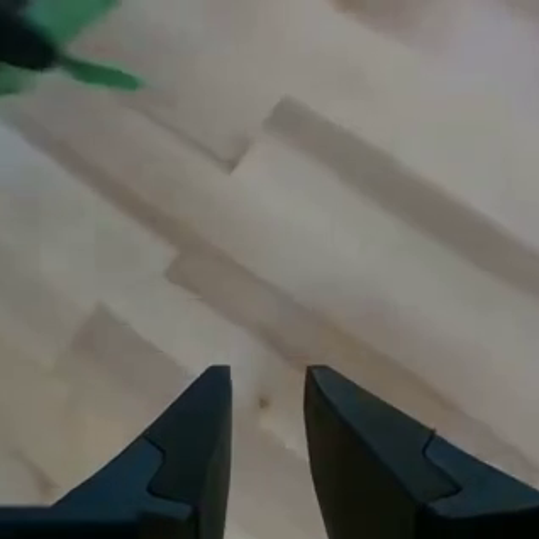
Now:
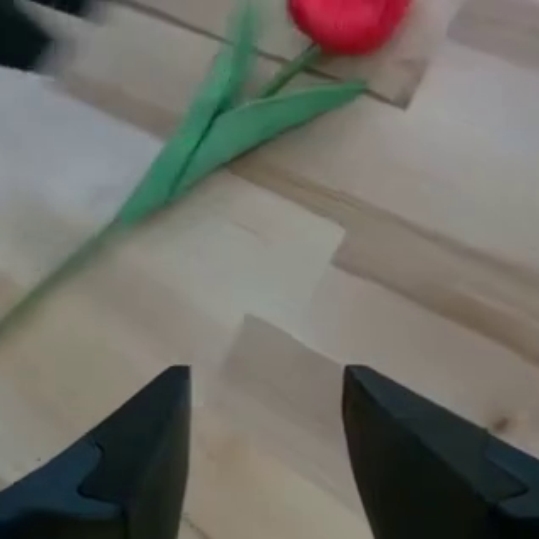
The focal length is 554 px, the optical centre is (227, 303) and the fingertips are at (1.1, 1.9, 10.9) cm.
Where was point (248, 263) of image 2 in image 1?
[101, 263]
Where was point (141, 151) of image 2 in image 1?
[27, 161]
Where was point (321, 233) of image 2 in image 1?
[157, 249]
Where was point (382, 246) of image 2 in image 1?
[202, 268]
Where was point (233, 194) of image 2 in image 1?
[90, 205]
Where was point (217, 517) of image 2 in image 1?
[50, 456]
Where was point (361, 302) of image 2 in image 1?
[185, 310]
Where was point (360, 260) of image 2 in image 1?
[186, 276]
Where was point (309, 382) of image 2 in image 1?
[140, 362]
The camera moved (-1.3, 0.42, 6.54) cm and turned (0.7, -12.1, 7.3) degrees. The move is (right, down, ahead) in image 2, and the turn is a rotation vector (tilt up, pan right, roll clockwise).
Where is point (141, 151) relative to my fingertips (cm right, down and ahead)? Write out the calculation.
Match in image 1: (27, 161)
Lens distortion: small
Corrected for the turn = (27, 161) rotated by (-0.7, 12.1, -7.3) degrees = (137, 193)
Disparity in y = 193 - 151 = 42 px
Pixels from centre = 193 - 303 = -110 px
Depth = (focal length · move down - pixels from centre · move ahead) / disparity = (554 · 0.42 - (-110) · 6.54) / 42 = (232.68 - (-719.4)) / 42 = 952.08 / 42 = 22.7 cm
Right of the camera = (x - centre x) · depth / focal length = (141 - 227) · 22.7 / 554 = -3.5 cm
Down from the camera = (y - centre y) · depth / focal length = (151 - 303) · 22.7 / 554 = -6.2 cm
Offset = (right, down, depth) - fingertips = (-3.5, -6.2, 22.7) - (1.1, 1.9, 10.9) = (-4.6, -8.1, 11.8) cm
Between the fingers? no
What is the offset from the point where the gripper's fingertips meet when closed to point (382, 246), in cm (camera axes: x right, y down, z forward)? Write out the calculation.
Match in image 1: (202, 268)
Lens distortion: small
Corrected for the turn = (202, 268) rotated by (-0.7, 12.1, -7.3) degrees = (316, 270)
Disparity in x = 316 - 382 = -66 px
Pixels from centre = 316 - 227 = 89 px
Depth = (focal length · move right - pixels from centre · move ahead) / disparity = (554 · (-1.3) - 89 · 6.54) / (-66) = (-720.2 - 582.06) / (-66) = -1302.26 / (-66) = 19.7 cm
Right of the camera = (x - centre x) · depth / focal length = (382 - 227) · 19.7 / 554 = 5.5 cm
Down from the camera = (y - centre y) · depth / focal length = (246 - 303) · 19.7 / 554 = -2.0 cm
Offset = (right, down, depth) - fingertips = (5.5, -2.0, 19.7) - (1.1, 1.9, 10.9) = (4.4, -3.9, 8.8) cm
Between the fingers? no
